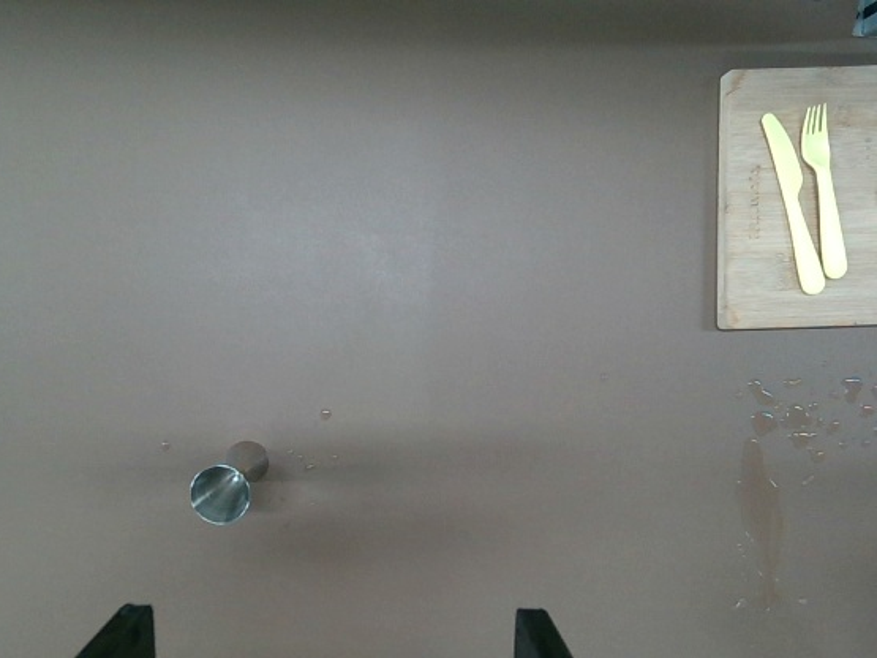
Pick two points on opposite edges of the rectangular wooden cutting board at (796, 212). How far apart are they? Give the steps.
Real size ≈ 23.3 cm
Opposite edges: (796, 68), (796, 328)
Apparent size = 328 − 68 = 260 px
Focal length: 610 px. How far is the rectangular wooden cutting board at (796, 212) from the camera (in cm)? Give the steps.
Distance from the camera = focal length × real size ÷ apparent size = 610 × 23.3 ÷ 260 = 54.7 cm
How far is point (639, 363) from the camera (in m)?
0.591
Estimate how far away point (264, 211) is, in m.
0.562
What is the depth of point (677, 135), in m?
0.566
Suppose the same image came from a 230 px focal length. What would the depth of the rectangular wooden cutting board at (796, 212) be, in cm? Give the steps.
Distance from the camera = focal length × real size ÷ apparent size = 230 × 23.3 ÷ 260 = 20.6 cm
